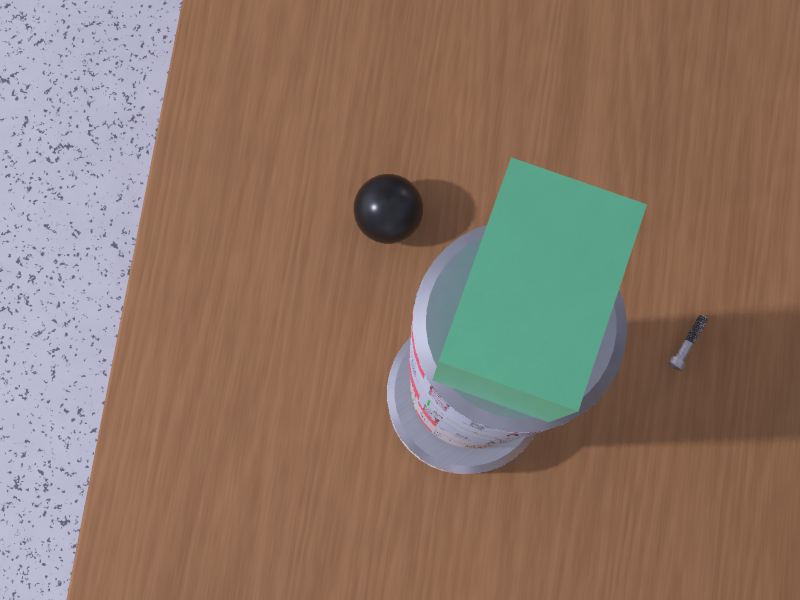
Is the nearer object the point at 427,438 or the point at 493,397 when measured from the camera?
the point at 493,397

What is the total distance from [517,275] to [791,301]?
38.8 cm

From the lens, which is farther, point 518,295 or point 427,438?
point 427,438

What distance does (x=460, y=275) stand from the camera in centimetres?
32.5

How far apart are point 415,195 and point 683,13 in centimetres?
20.3

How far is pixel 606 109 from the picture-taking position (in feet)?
2.05

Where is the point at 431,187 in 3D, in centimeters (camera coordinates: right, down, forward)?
(1.8, -6.5, 61.8)

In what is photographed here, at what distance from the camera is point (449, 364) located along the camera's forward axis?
26.7cm

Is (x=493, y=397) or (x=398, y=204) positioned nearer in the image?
(x=493, y=397)

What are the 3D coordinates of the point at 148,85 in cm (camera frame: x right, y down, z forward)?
(-35.4, -30.2, 150.0)

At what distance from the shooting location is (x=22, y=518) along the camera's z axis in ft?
4.60

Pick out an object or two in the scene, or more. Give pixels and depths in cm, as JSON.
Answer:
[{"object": "bolt", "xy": [687, 344], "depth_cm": 59.5}, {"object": "block", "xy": [540, 293], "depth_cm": 27.0}]

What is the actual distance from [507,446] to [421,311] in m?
0.25

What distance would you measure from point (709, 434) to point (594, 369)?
0.30m

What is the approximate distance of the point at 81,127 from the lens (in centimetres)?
149.0

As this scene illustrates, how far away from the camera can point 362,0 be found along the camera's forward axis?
63.7 centimetres

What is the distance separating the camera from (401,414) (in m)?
0.56

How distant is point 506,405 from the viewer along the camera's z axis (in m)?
0.31
